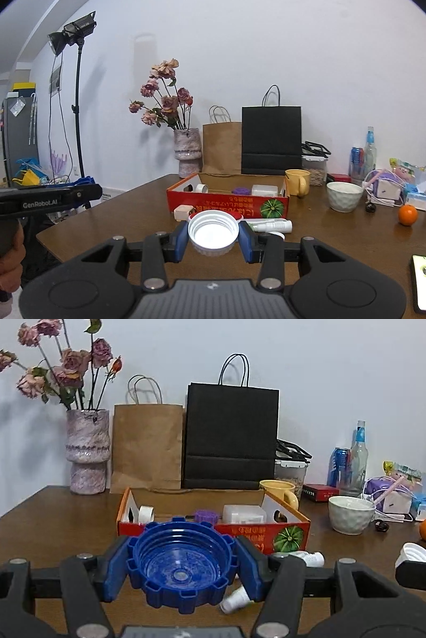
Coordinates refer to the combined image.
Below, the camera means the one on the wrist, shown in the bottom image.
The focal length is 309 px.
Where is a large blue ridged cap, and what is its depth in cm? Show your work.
Pixel: (180, 562)
Endpoints: (128, 555), (235, 576)
Size in pixels = √((235 − 128)² + (576 − 555)²) = 109 px
Physical size ≈ 4.7 cm
Distance = focal length × physical size ÷ size in pixels = 309 × 4.7 ÷ 109 = 13.3 cm
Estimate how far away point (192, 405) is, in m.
0.820
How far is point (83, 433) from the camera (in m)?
0.801
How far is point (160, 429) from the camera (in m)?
0.867
